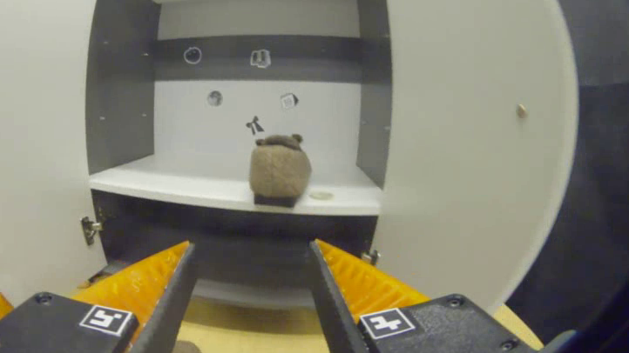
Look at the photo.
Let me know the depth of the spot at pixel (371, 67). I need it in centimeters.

Approximately 48.1 centimeters.

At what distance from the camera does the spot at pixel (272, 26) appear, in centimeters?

Roughly 52.6 centimeters from the viewpoint.

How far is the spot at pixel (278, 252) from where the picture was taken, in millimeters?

Close to 553 millimeters.

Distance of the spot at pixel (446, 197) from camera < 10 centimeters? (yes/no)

no

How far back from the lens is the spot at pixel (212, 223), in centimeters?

Close to 62.8 centimeters.

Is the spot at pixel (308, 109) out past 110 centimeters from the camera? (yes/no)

no

